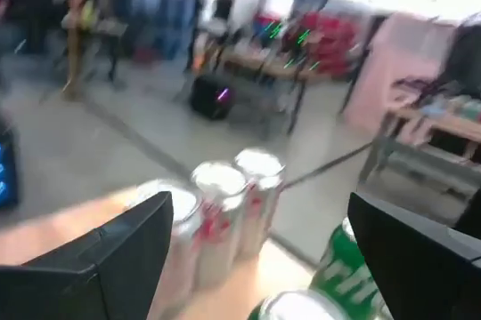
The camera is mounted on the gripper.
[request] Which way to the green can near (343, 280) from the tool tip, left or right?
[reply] right
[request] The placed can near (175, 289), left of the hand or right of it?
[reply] left
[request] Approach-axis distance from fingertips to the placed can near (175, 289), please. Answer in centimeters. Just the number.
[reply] 9.3
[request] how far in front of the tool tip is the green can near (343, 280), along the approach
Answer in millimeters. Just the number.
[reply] 96
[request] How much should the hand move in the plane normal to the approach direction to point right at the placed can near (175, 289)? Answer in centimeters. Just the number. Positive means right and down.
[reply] (-6.7, 13.6)
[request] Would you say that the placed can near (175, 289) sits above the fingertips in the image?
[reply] no
